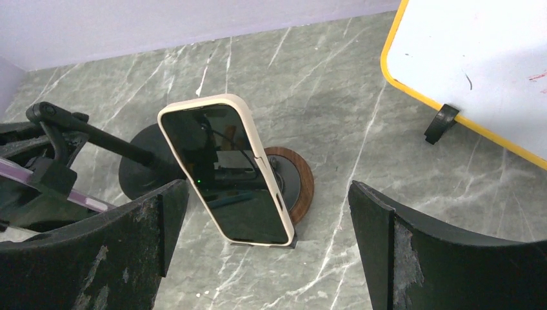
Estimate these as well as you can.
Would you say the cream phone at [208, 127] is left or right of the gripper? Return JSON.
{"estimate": "left"}
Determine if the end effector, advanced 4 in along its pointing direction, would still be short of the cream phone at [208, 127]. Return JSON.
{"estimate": false}
